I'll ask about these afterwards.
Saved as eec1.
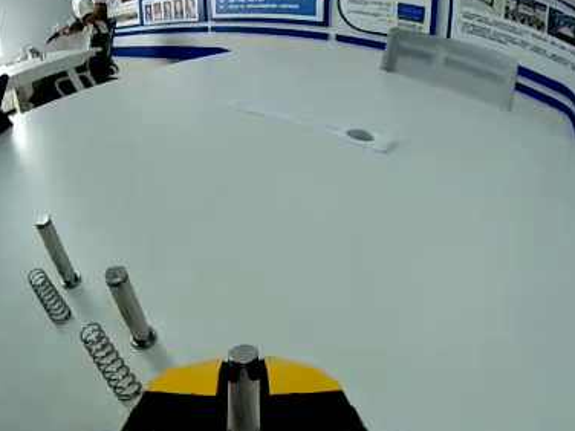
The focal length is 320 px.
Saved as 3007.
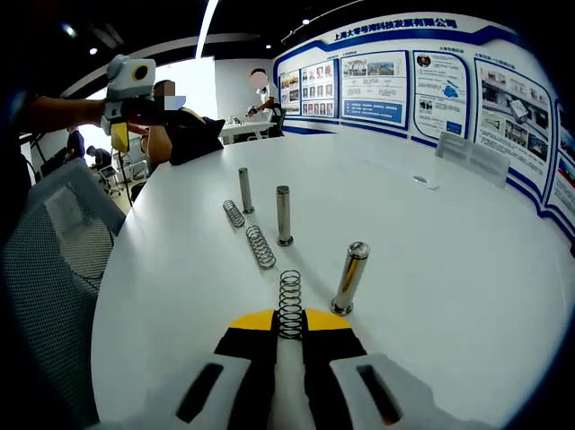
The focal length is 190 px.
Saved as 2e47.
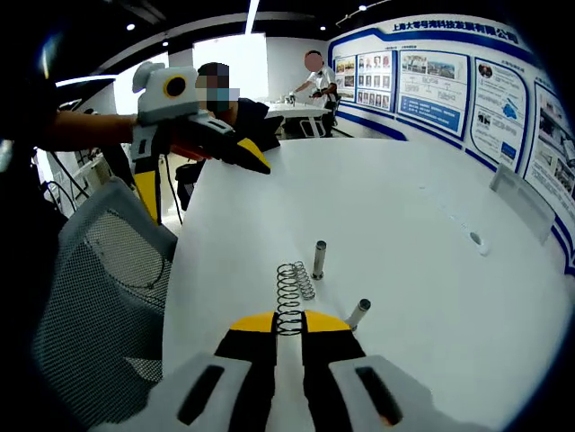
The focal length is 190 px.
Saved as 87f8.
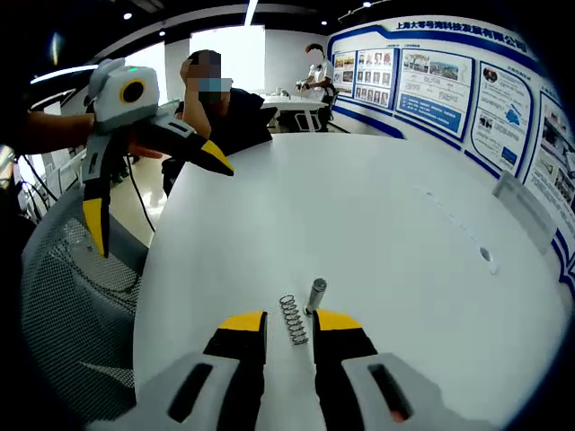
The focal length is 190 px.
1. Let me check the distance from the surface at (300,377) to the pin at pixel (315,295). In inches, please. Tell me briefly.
Close to 3.2 inches.
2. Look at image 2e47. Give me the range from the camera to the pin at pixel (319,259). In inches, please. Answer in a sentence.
That's 8.4 inches.
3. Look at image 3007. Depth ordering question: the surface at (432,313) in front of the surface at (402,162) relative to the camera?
Yes.
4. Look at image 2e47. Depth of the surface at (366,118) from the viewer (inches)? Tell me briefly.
Roughly 112.8 inches from the viewpoint.
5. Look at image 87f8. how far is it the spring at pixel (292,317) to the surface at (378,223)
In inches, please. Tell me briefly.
Straight line: 8.2 inches.
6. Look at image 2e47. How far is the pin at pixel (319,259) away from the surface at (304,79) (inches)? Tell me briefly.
~184.8 inches
